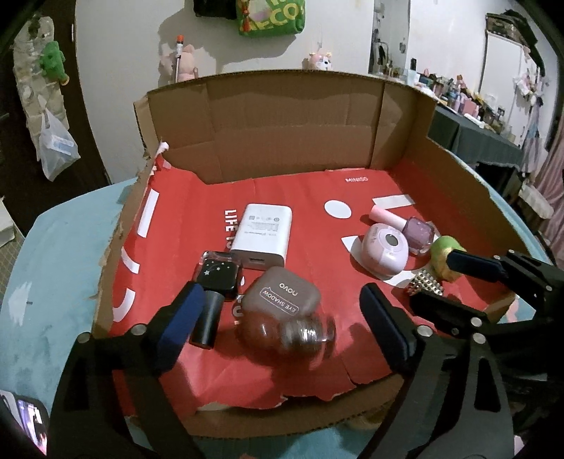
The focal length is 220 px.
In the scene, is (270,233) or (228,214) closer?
(270,233)

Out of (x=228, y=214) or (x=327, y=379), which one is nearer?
(x=327, y=379)

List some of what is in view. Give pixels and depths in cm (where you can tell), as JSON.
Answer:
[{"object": "white rectangular charger", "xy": [264, 235], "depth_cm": 17.8}, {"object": "rounded brown eye-shadow case", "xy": [282, 295], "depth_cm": 14.7}, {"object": "pale blue cloth", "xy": [53, 282]}, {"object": "blurred clear glass bottle", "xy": [293, 335]}, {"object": "black square nail-polish bottle", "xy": [215, 279], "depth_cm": 15.3}]

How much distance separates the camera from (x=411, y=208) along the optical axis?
24.6 centimetres

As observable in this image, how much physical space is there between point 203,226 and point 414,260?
21.8 centimetres

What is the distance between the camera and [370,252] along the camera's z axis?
0.171m

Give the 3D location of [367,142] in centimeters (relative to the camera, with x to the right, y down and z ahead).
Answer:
(12.1, -11.4, 26.9)

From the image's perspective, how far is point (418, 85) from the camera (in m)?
0.933

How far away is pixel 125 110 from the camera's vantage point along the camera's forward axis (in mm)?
885

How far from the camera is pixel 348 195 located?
10.21 inches

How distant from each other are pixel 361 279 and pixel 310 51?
4.033 ft

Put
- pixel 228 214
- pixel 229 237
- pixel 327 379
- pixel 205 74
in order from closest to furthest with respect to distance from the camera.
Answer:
pixel 327 379
pixel 229 237
pixel 228 214
pixel 205 74

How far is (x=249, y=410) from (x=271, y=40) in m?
1.294

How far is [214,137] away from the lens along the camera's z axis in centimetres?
22.7

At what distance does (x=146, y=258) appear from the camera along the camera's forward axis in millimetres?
151

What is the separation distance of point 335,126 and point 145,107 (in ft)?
0.733

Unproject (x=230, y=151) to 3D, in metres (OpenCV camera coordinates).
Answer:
(-0.059, -0.088, 0.244)

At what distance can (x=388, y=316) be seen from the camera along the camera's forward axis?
0.255ft
